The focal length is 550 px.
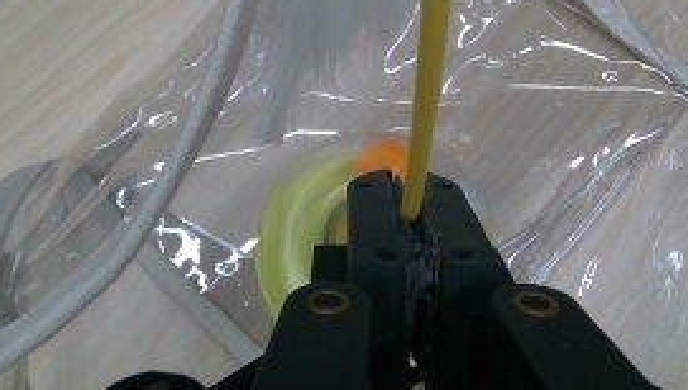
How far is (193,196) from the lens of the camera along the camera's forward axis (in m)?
0.27

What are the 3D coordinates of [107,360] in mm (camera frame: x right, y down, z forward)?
(-109, 76, 254)

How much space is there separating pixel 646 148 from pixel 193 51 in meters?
0.23

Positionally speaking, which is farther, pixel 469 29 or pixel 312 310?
pixel 469 29

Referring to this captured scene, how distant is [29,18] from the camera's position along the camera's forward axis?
28.8cm

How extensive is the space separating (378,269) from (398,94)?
198 millimetres

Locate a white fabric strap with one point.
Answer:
(183,150)

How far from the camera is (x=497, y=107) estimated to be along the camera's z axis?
10.68 inches

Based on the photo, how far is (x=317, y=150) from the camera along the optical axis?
0.27 m

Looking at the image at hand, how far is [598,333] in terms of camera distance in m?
0.07

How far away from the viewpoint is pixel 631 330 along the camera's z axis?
250mm

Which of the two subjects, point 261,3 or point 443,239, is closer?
point 443,239

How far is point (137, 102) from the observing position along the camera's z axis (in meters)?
0.28

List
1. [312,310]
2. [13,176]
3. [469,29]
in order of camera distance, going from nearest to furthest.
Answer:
[312,310] → [13,176] → [469,29]

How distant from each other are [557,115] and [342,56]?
11.1 centimetres

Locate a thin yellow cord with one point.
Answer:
(436, 51)

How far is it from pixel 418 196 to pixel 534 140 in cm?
17.9

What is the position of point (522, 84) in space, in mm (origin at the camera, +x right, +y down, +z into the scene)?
(89, -55, 273)

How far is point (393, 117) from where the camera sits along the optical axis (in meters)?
0.27
